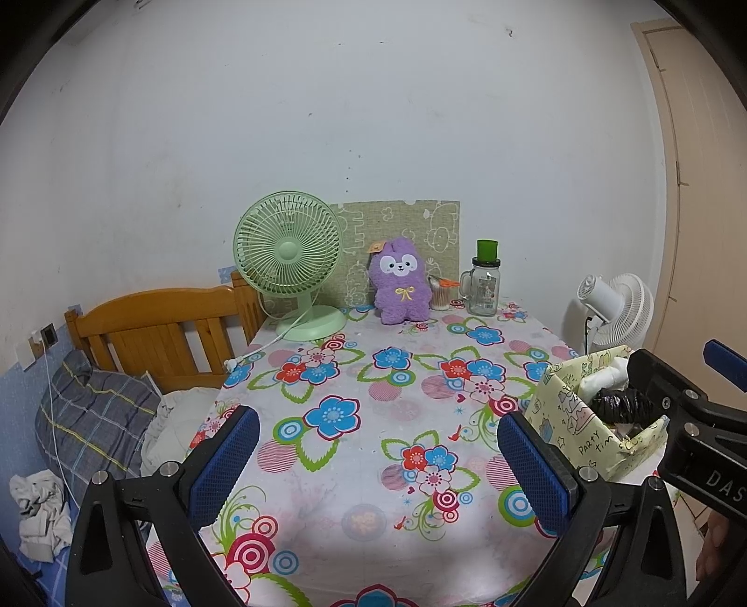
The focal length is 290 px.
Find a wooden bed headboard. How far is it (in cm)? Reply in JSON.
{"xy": [158, 326], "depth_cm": 72.6}
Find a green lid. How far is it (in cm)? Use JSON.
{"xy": [487, 250], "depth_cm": 63.3}
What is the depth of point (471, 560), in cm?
19.4
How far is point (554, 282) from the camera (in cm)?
82.5
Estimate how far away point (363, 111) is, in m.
0.586
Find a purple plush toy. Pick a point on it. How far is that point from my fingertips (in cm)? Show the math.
Where the fingertips would meet: at (376, 401), depth ~ 13.1 cm
Purple plush toy: at (401, 280), depth ~ 66.6 cm
Forward = object depth - fingertip depth = 66.6 - 13.1 = 53.5 cm
Right of the fingertips ~ 5.8 cm
Down from the fingertips ~ -14.2 cm
Total distance = sqrt(forward**2 + right**2 + down**2) = sqrt(53.5**2 + 5.8**2 + (-14.2)**2) = 55.7 cm
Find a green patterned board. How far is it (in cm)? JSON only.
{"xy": [420, 224], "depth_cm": 73.0}
